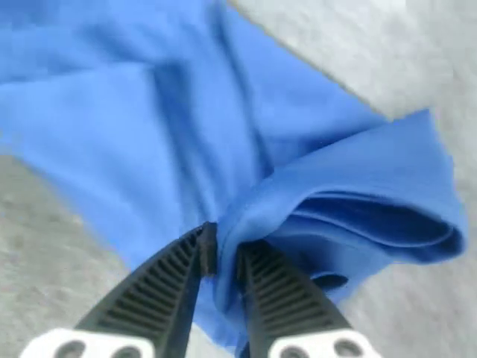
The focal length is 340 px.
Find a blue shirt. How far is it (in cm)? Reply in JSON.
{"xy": [313, 201], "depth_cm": 15.1}
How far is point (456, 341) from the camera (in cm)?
19.5
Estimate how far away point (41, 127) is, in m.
0.17
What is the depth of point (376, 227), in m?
0.15
